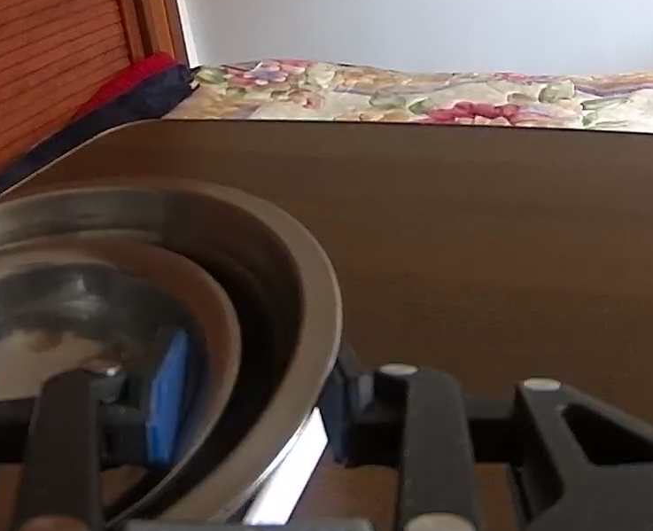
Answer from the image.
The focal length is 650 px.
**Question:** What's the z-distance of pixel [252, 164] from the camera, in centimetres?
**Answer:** 42.7

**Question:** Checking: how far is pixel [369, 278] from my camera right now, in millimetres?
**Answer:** 298

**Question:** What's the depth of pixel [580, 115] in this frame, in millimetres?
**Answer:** 1129

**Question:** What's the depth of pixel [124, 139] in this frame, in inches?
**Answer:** 20.1

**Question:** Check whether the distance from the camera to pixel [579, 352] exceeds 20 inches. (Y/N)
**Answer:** N.

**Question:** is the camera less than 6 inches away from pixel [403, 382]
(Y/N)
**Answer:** Y.

